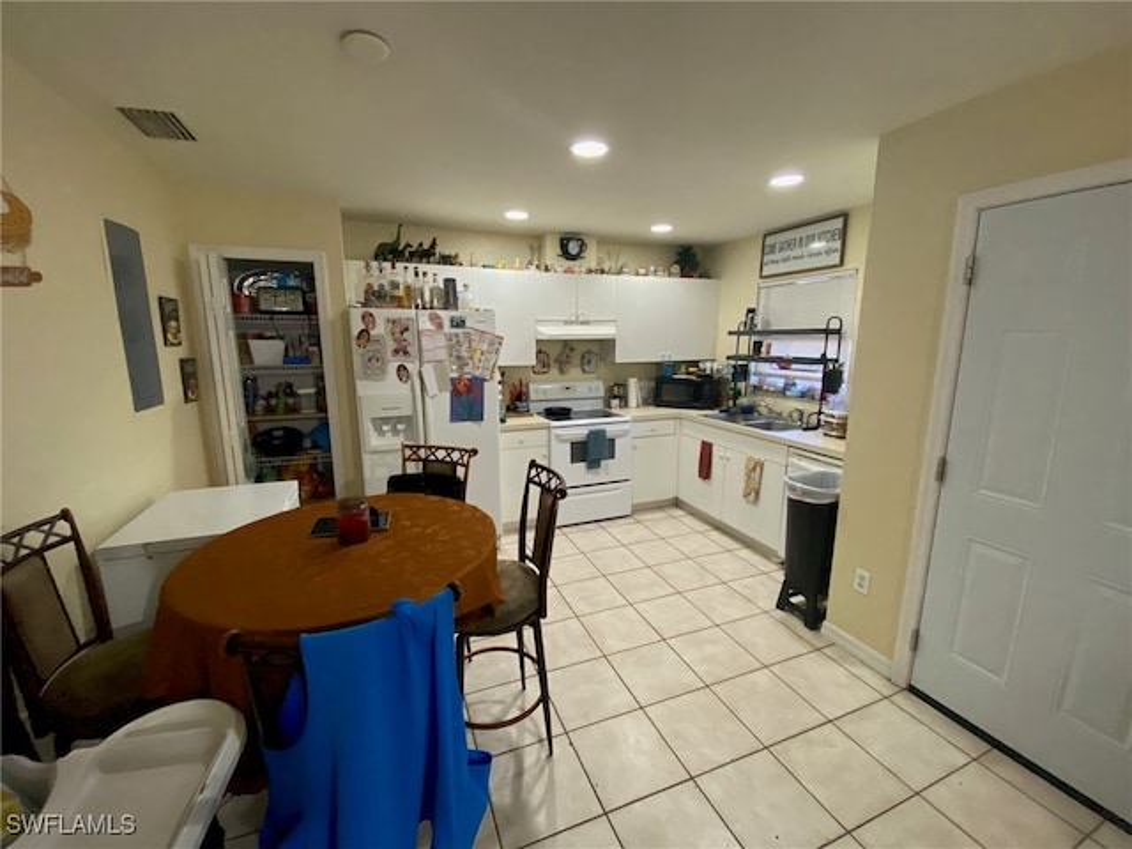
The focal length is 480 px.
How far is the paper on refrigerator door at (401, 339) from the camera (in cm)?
309.2
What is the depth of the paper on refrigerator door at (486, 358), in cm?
328.5
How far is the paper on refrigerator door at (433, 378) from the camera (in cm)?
319.7
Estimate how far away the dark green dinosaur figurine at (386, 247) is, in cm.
344.5
